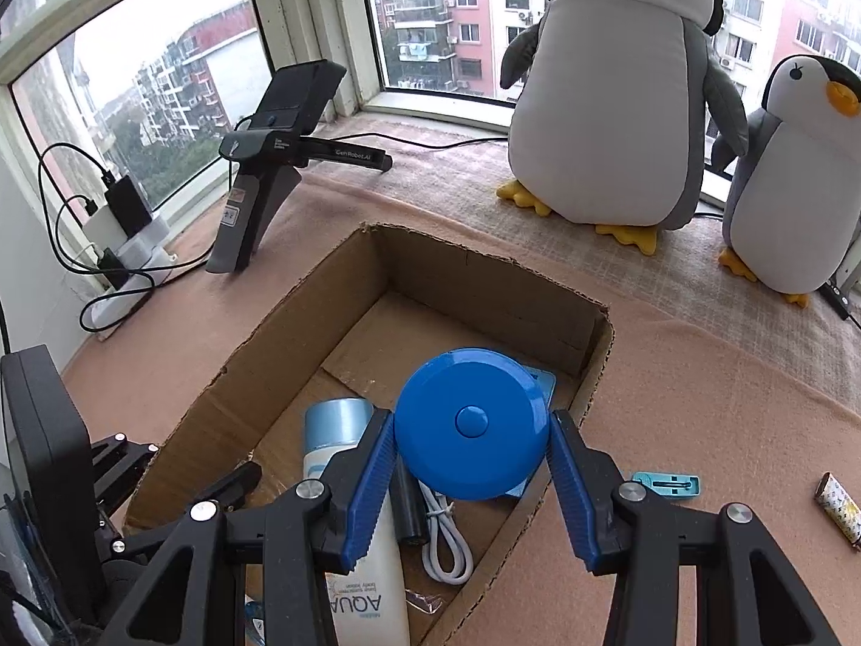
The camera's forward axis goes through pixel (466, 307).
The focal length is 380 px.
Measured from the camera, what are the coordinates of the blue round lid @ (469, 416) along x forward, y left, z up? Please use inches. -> (4.4, 0.0, -1.1)
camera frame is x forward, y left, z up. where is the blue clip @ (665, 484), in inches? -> (6.5, -4.1, -3.4)
